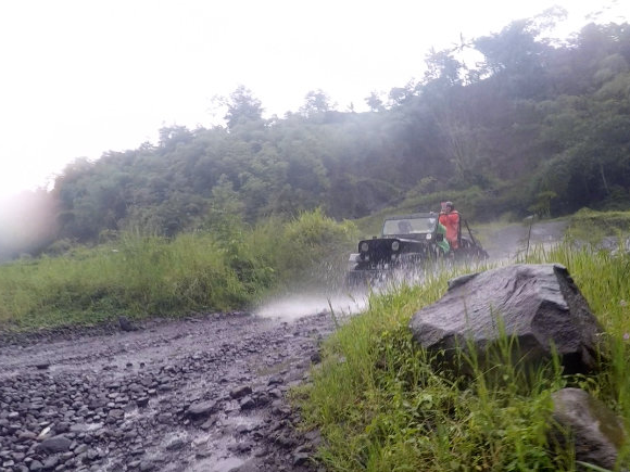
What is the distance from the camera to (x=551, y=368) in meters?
2.46

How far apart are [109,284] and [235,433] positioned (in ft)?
24.3

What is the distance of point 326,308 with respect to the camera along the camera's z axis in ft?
27.9

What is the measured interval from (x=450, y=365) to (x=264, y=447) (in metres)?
1.27

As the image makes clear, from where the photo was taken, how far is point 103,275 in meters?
10.3

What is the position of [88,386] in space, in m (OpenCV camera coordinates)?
(-2.13, 1.42, 4.91)

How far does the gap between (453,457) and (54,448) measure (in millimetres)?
2805

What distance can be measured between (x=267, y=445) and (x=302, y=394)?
1.74 ft

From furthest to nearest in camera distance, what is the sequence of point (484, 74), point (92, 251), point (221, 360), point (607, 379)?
1. point (484, 74)
2. point (92, 251)
3. point (221, 360)
4. point (607, 379)

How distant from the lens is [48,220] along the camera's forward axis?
2974cm

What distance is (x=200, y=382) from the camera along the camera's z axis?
4.81 metres

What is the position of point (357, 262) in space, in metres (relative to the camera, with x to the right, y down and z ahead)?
(0.76, 0.45, 8.82)

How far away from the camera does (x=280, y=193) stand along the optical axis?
2044 centimetres

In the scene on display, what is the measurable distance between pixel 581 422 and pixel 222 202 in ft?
54.6

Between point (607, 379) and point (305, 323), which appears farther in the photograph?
point (305, 323)

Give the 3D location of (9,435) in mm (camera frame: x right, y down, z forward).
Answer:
(-2220, 1455, 3820)

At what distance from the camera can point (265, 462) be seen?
3.02 metres

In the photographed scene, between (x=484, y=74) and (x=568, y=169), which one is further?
(x=484, y=74)

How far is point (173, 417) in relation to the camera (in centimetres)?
396

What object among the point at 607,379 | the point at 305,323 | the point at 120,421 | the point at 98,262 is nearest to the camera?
the point at 607,379

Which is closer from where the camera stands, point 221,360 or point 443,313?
point 443,313

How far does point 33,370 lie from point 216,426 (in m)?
3.18

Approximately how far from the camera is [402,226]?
10517mm
